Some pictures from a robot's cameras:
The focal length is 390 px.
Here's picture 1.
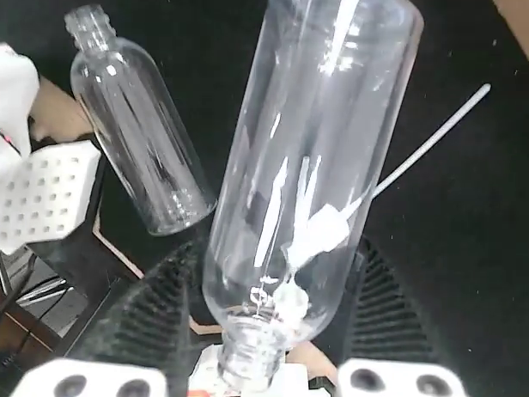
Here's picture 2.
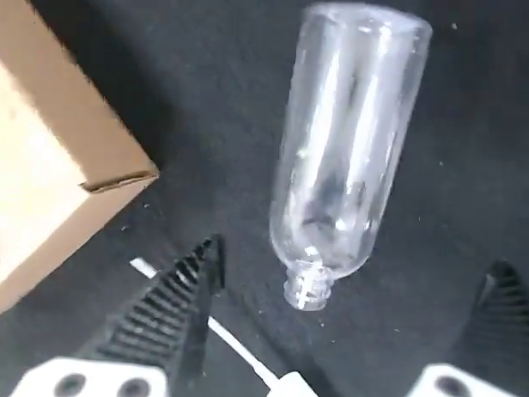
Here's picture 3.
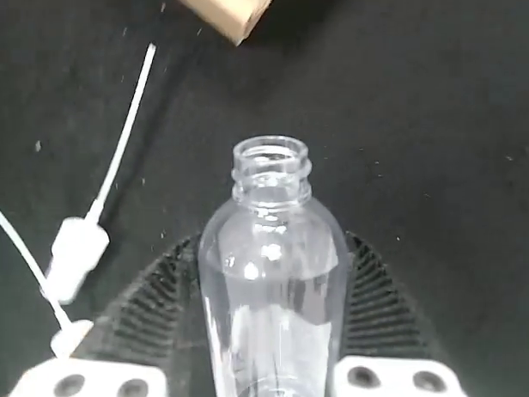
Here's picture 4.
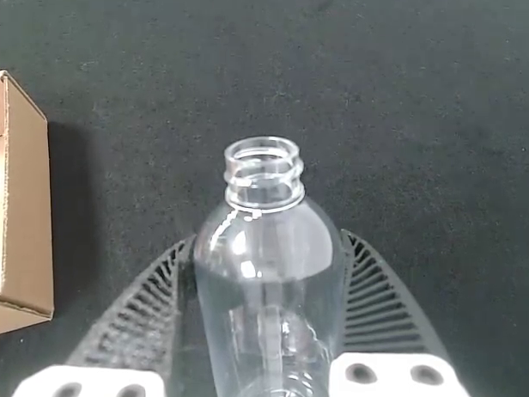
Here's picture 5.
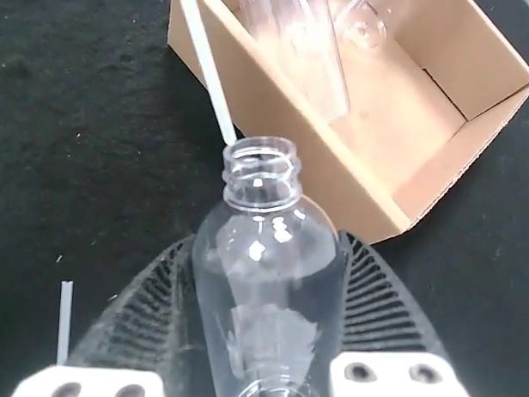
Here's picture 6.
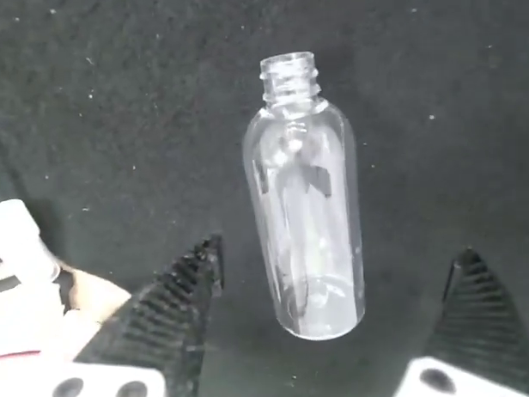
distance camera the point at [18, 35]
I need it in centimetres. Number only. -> 14.8
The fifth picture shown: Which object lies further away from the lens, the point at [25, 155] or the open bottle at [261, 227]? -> point at [25, 155]
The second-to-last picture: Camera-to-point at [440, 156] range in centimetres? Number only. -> 23.9
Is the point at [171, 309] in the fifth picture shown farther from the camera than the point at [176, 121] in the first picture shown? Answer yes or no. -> No
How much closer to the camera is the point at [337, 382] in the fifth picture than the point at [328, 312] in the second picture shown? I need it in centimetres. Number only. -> 11.4
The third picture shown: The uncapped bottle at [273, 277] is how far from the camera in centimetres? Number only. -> 11.3
